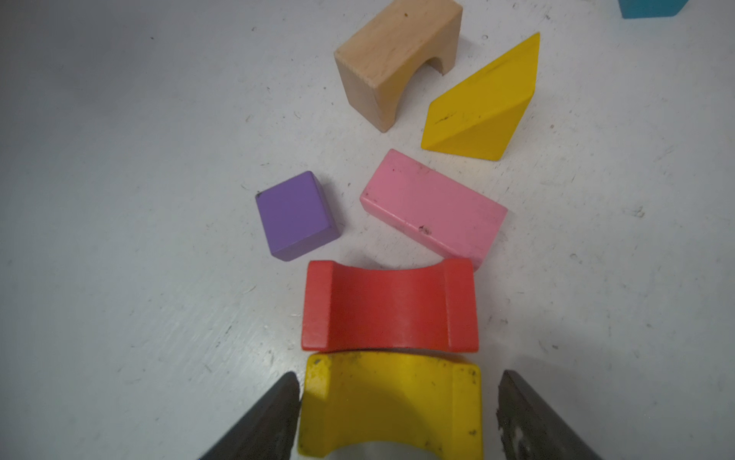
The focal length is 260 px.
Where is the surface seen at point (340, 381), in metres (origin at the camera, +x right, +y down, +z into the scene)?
(-0.019, 0.045, 0.089)

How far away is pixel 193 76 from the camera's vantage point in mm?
164

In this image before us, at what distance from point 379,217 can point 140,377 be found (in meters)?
0.129

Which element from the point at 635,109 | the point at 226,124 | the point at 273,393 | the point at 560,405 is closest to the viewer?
the point at 273,393

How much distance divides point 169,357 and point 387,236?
4.47 inches

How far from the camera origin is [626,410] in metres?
0.096

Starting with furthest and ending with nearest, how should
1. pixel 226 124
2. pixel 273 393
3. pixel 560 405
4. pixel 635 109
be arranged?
1. pixel 226 124
2. pixel 635 109
3. pixel 560 405
4. pixel 273 393

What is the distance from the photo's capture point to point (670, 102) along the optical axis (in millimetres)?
129

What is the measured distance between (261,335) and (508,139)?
13.8 cm

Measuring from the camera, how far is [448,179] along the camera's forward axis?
0.114m

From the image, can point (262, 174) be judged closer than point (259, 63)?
Yes

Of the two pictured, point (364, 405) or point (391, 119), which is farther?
point (391, 119)

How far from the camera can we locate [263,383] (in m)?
0.110

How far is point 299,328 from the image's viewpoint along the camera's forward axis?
115 millimetres

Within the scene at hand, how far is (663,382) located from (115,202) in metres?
0.273

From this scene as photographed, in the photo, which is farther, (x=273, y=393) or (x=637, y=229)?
(x=637, y=229)

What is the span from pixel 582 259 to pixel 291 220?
129 mm

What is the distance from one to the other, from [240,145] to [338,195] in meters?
0.068

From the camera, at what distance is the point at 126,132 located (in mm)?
156

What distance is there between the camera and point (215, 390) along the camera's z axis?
11.1 cm

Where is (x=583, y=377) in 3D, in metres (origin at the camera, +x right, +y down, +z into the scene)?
(0.073, 0.049, 0.100)

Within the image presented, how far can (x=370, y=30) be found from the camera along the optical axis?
0.124m

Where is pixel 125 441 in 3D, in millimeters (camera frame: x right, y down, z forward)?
(-116, 79, 109)
